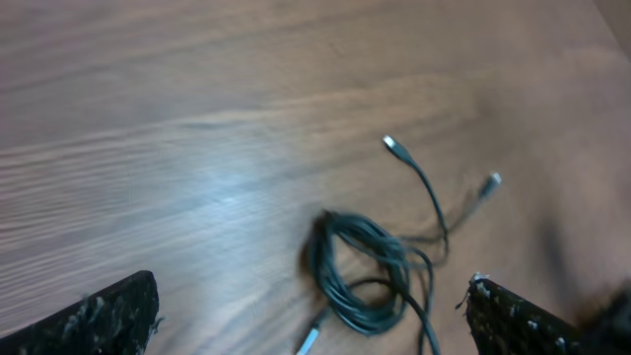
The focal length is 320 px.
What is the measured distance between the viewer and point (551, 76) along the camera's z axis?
21.57 inches

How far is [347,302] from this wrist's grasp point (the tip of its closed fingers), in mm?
177

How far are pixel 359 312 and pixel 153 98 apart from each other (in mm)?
253

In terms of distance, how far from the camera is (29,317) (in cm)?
20.8

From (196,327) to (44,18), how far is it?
0.931ft

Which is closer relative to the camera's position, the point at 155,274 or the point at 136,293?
the point at 136,293

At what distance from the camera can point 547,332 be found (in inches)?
2.52

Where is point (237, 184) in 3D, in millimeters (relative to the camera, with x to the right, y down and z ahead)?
(-71, 6, 286)

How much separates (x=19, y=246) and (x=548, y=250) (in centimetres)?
54.7

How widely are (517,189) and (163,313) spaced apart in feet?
1.430

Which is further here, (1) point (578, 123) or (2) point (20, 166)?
(1) point (578, 123)

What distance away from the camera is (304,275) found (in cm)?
28.5

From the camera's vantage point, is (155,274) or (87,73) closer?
(155,274)

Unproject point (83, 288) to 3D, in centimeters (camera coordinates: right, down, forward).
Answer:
(-16.4, 7.7, 22.2)

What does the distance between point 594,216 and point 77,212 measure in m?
0.641

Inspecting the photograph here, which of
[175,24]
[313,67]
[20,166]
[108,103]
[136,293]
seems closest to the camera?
[136,293]

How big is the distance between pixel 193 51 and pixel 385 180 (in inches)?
9.19

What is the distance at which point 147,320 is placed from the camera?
0.090 metres

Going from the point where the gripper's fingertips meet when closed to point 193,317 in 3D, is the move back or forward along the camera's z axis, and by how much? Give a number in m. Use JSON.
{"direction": "forward", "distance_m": 0.148}

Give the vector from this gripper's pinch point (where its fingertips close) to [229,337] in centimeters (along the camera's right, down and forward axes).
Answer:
(-6.7, 9.1, 15.3)

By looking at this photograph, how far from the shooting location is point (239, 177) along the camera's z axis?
0.946 feet

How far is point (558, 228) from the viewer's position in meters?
0.436

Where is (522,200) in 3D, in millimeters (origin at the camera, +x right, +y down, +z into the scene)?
(275, 30, 425)

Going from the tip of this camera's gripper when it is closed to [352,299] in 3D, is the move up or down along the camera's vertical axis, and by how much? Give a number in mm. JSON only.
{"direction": "down", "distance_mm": 65}

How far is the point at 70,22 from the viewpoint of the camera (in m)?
0.272

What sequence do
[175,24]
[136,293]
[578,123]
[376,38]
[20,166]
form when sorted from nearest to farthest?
[136,293], [20,166], [175,24], [376,38], [578,123]

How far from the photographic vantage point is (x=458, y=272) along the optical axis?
13.79 inches
